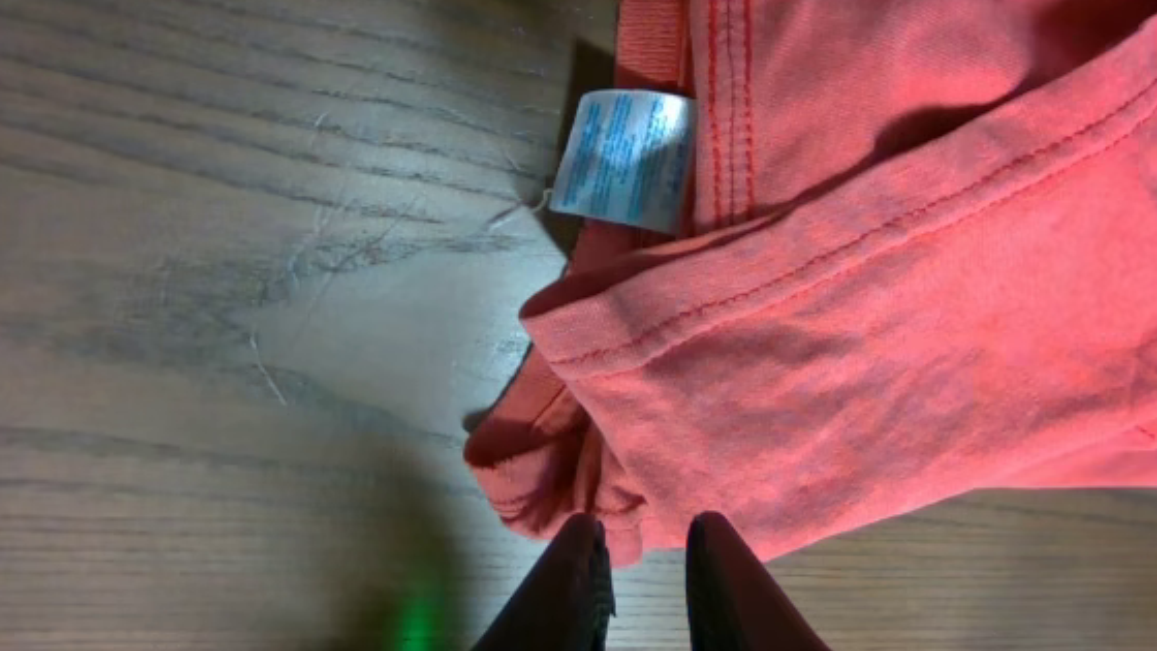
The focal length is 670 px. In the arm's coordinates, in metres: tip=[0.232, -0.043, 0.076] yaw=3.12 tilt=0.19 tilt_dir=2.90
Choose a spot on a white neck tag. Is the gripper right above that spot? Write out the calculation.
White neck tag: at (622, 160)
Going straight down, the gripper lands at: (597, 363)
Error right in the image ~ 0.009 m
Error up in the image ~ 0.033 m
Image right, in the arm's axes = (cos(yaw), sin(yaw)) = (cos(3.12), sin(3.12)) = (-1.000, 0.022)
Image up, in the arm's axes = (-sin(yaw), cos(yaw)) = (-0.022, -1.000)
Move = error right * image right + error up * image up = 0.009 * (-1.000, 0.022) + 0.033 * (-0.022, -1.000) = (-0.010, -0.033) m
Goal = tip + move = (0.232, -0.043) + (-0.010, -0.033) = (0.222, -0.076) m
Length of the move = sqrt((-0.010)**2 + (-0.033)**2) = 0.034 m
Lined up (within 0.02 m)? 0.034 >= 0.02, so no
